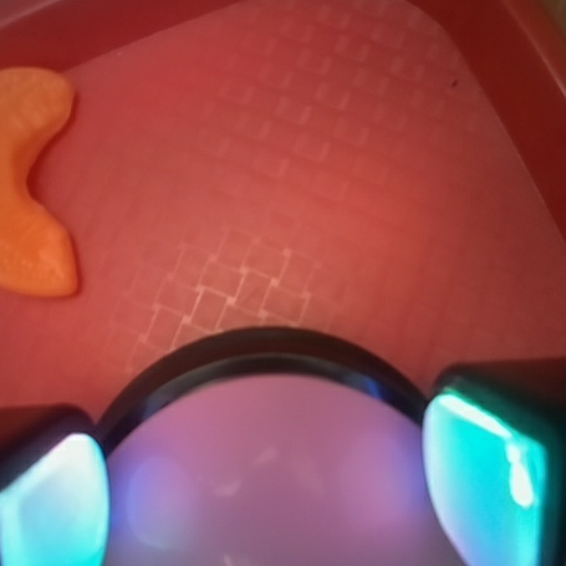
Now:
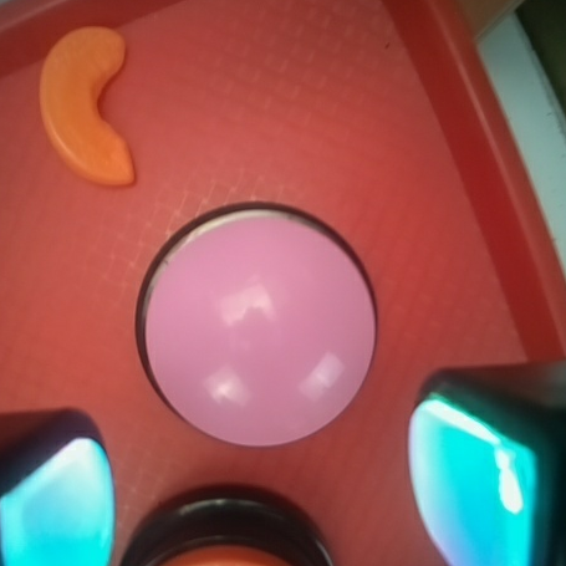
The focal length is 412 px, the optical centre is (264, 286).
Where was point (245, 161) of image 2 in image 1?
[249, 256]
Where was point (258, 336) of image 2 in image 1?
out of view
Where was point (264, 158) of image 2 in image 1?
[278, 251]
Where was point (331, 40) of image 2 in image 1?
[372, 77]
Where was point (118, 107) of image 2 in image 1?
[59, 180]
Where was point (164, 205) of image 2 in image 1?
[123, 328]
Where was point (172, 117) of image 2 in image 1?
[138, 193]
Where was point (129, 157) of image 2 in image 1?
[70, 254]
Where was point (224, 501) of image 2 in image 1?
out of view
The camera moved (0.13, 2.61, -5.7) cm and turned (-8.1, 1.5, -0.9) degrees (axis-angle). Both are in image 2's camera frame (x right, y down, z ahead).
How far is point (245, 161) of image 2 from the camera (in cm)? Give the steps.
Match in image 1: (249, 256)
Lens distortion: small
Corrected for the turn = (249, 256) rotated by (8.1, -1.5, 0.9) degrees = (239, 196)
Shift in y = 196 - 161 = 35 px
Pixels from centre = 196 - 286 = -90 px
Depth = (focal length * move down - pixels from centre * move ahead) / shift = (412 * 2.61 - (-90) * (-5.7)) / 35 = (1075.32 - 513) / 35 = 562.32 / 35 = 16.1 cm
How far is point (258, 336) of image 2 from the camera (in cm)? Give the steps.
Match in image 1: out of view, so can't triangulate
Depth by eye ≈ 12.4 cm
